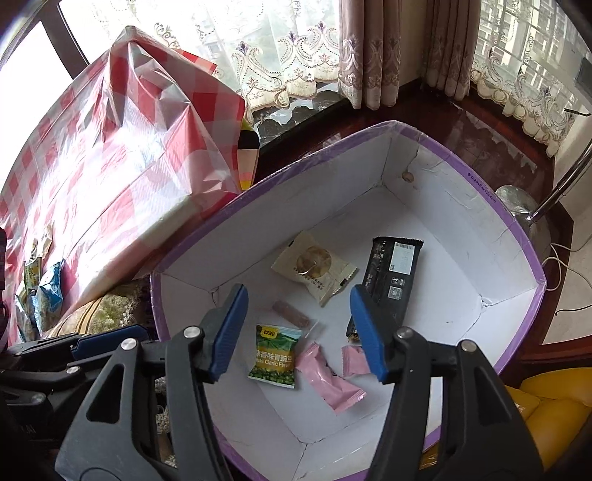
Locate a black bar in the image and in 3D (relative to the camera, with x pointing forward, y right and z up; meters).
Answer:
[392, 273], at (0.243, 0.106, -0.050)

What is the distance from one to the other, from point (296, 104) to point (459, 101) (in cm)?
116.2

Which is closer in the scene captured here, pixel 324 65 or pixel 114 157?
pixel 114 157

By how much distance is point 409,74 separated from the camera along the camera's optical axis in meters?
1.023

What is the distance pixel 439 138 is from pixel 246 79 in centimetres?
105.9

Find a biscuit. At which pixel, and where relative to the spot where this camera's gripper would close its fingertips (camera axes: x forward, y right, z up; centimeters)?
[315, 265], offset (13.6, 1.7, -0.5)

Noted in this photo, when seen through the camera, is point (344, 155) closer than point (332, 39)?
Yes

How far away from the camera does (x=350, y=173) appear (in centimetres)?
25.2

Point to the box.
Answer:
(517,230)

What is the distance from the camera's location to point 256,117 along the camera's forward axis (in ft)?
3.261

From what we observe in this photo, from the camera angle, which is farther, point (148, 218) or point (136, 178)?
point (136, 178)

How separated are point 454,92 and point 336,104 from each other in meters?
0.794

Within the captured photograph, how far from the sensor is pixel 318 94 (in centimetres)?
103.7

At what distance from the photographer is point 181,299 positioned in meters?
0.203

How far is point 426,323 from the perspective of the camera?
0.221 m

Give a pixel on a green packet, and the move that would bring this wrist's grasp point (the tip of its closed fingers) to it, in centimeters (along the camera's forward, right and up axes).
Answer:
(276, 358), offset (8.9, -2.7, -10.3)

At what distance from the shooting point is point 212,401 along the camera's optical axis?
142 mm

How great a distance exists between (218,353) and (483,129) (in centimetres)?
177.1

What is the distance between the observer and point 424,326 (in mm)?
220

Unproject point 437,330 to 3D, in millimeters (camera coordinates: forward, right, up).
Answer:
(214, 162, -118)

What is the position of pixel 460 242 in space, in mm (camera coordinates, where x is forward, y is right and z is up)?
(227, 195, -16)
